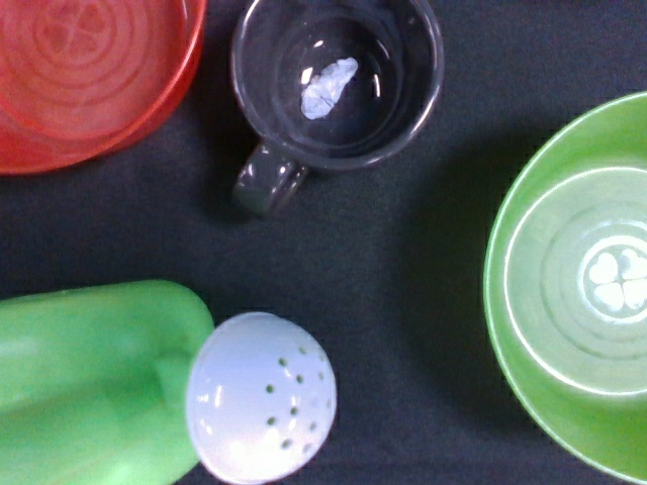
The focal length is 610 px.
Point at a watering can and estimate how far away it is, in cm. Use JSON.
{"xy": [92, 384], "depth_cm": 14.2}
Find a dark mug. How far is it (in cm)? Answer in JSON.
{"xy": [336, 76], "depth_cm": 22.0}
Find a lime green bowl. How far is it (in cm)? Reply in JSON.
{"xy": [576, 284], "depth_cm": 22.8}
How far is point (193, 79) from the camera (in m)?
0.232
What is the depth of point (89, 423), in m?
0.134
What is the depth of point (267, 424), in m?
0.122
